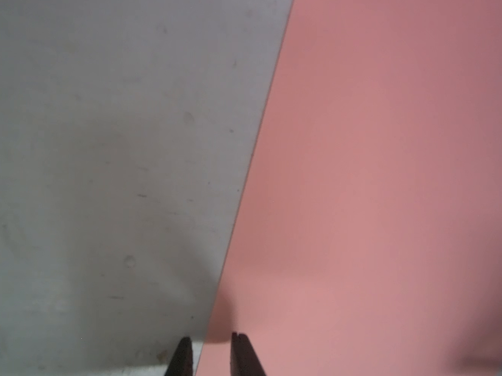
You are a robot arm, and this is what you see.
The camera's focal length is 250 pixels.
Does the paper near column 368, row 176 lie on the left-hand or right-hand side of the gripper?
Right

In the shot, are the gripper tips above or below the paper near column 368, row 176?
Below

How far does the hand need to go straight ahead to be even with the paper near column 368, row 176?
Approx. 25 millimeters

